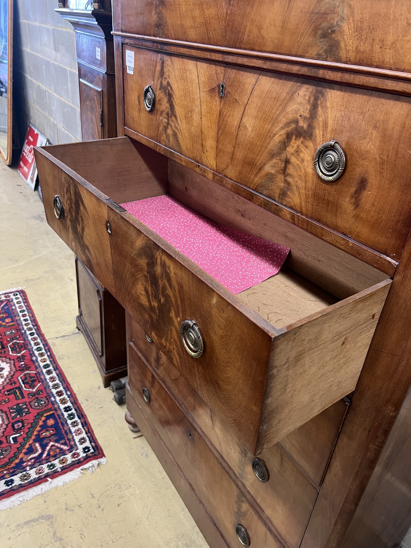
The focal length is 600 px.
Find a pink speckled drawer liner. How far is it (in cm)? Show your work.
Location: (211, 242)
Opposite edges: (121, 204), (275, 273)
Apparent span = √((275 − 121)² + (273 − 204)²) = 169 px
Physical span ≈ 43.1 cm
Depth = focal length × physical span ÷ apparent span = 600 × 43.1 ÷ 169 = 153.0 cm
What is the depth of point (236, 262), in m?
1.463
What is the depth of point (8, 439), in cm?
209.9
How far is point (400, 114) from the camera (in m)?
0.949
